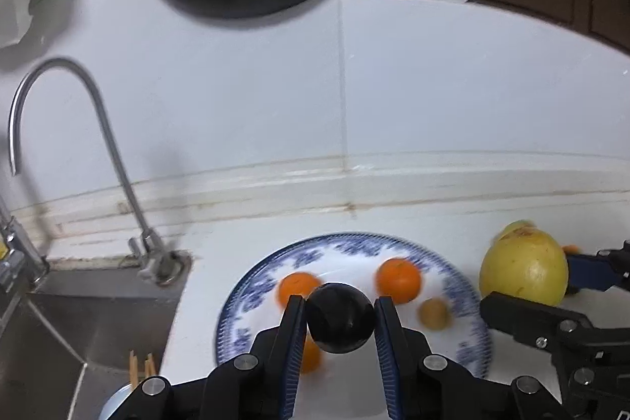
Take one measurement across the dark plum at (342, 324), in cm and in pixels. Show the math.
Physical size ~ 2.7 cm
Opposite edges: (334, 282), (348, 352)
Apparent size = sqrt((348 - 334)**2 + (352 - 282)**2) = 71 px
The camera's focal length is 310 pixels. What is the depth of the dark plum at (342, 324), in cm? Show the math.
Depth = focal length * physical size / apparent size = 310 * 2.7 / 71 = 11.8 cm
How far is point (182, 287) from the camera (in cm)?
29.3
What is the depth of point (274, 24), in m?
0.255
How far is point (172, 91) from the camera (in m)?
0.282
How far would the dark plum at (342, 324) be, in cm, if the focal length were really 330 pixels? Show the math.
Depth = focal length * physical size / apparent size = 330 * 2.7 / 71 = 12.5 cm
